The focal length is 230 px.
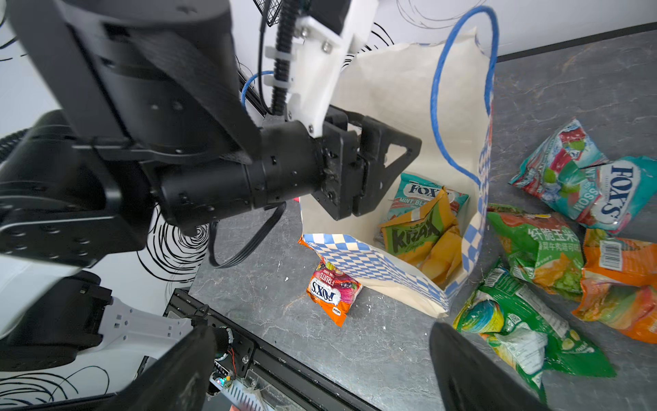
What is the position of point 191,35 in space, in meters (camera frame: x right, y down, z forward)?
(-0.047, -0.057, 0.083)

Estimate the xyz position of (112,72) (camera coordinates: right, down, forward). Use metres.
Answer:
(-0.077, -0.045, 0.085)

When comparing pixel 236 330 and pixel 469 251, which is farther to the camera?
pixel 236 330

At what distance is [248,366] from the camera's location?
0.521 m

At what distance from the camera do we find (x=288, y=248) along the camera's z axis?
609mm

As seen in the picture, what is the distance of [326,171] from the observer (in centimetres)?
17.1

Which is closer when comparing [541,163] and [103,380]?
[541,163]

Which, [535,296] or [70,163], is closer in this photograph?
[70,163]

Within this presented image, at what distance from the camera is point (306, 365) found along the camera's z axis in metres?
0.464

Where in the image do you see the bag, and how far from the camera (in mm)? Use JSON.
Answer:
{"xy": [391, 89], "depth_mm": 363}

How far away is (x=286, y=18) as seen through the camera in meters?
0.133

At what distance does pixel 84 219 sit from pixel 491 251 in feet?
1.633

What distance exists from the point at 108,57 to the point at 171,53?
0.86 inches

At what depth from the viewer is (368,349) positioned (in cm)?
42.3

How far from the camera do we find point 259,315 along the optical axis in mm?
568

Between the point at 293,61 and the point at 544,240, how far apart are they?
36.7 centimetres

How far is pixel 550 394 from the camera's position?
299 mm

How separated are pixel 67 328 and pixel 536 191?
0.678 metres
